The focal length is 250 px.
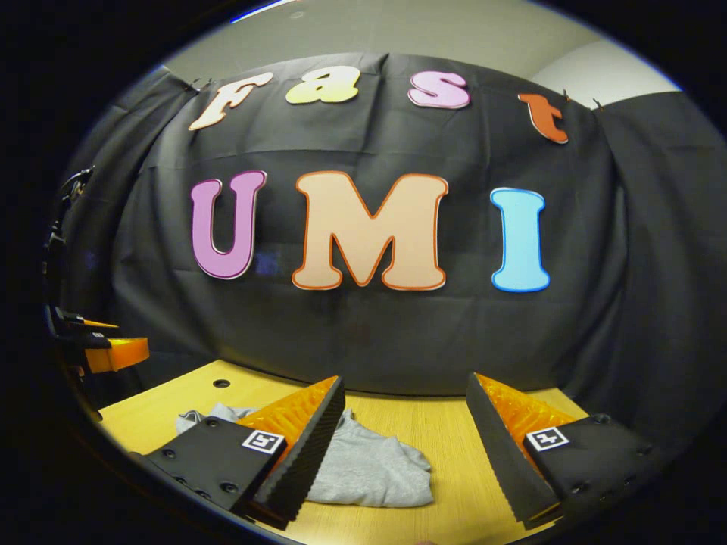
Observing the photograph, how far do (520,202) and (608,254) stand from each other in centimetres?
35.3

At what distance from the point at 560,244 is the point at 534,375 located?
399mm

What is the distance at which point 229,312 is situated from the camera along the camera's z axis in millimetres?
582

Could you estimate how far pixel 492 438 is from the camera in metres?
0.062

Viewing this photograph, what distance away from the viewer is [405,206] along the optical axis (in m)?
0.515

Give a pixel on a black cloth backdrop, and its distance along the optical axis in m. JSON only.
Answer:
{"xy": [390, 334], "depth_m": 0.522}

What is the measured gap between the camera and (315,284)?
0.538 metres

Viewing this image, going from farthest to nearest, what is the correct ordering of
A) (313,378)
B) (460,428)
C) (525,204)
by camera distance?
(313,378), (525,204), (460,428)

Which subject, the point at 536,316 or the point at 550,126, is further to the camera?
the point at 550,126

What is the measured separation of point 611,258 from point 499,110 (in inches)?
25.35

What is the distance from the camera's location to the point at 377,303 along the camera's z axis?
526 mm

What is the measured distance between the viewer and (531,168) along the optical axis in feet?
1.691

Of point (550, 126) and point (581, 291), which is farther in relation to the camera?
point (550, 126)

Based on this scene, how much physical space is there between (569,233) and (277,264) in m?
0.753

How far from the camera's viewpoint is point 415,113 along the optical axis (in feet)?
1.767

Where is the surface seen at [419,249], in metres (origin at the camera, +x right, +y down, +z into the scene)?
(0.120, -0.057, 0.511)

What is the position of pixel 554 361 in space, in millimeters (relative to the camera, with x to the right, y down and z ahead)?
(478, 263, 440)

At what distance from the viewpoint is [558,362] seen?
17.32 inches

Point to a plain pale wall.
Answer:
(406, 33)
